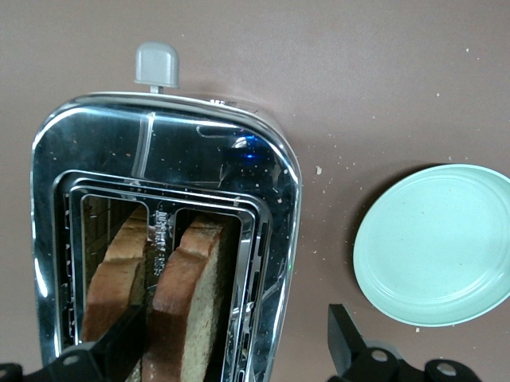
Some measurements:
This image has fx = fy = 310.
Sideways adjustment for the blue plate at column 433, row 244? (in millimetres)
215 millimetres right
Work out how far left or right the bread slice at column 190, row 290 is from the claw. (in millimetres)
21 millimetres left
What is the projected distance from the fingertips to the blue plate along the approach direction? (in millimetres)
194 millimetres
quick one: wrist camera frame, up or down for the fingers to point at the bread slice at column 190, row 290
up
